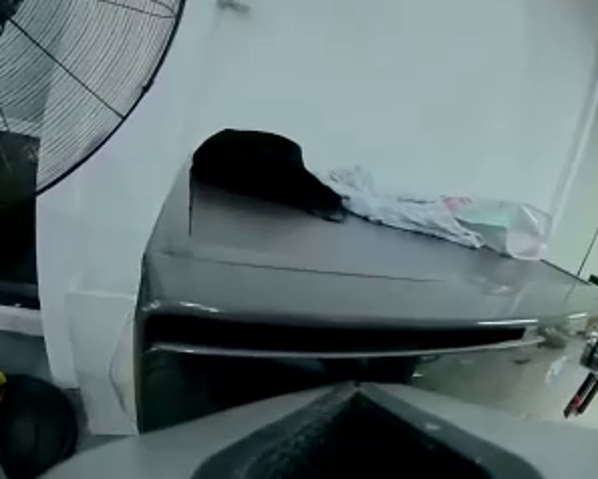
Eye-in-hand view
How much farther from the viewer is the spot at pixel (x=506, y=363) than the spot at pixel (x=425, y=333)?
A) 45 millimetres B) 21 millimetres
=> B
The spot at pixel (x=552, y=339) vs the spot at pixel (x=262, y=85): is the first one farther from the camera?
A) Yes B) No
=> B
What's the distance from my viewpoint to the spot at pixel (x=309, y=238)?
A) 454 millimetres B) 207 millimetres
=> B
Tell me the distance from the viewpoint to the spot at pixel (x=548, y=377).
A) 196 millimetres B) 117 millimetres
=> A
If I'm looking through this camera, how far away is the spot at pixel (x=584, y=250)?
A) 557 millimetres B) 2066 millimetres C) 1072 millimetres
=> B
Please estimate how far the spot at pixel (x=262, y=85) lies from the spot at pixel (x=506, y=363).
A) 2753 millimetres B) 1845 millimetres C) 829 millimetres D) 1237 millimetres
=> C
